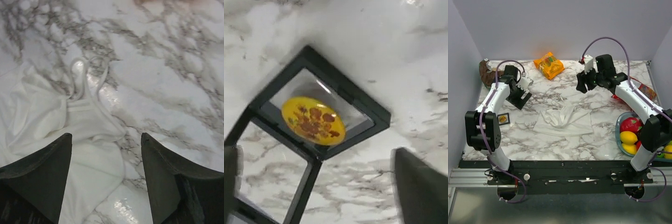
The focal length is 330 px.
From the camera, how far is the brooch at (312, 121), in mm? 208 millimeters
camera to the surface at (430, 98) distance pls
[mm] 186 millimeters
From this vantage point, how far off is the surface at (399, 89), in mm? 188 millimeters
So which is further, the surface at (294, 15) or the surface at (416, 191)? The surface at (294, 15)
Which object, the surface at (241, 171) or the surface at (295, 141), has more distance to the camera? The surface at (241, 171)
From where this photo was taken, how far away is the surface at (299, 32), in mm? 178 millimeters
